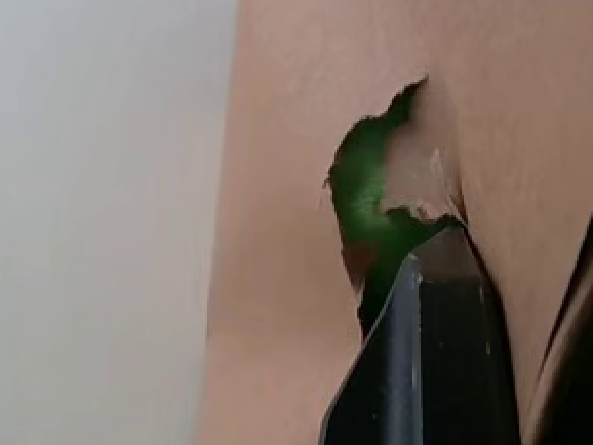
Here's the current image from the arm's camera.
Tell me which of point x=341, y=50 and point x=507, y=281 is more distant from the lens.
Probably point x=341, y=50.
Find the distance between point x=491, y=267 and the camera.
The camera is 0.075 m from point x=491, y=267.
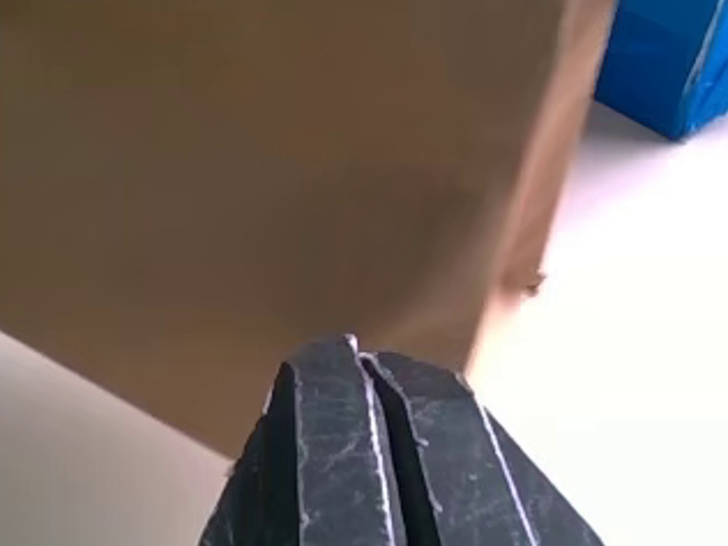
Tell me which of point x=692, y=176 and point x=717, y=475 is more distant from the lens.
Probably point x=692, y=176.
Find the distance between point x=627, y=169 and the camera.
The camera is 0.405 m from point x=627, y=169.
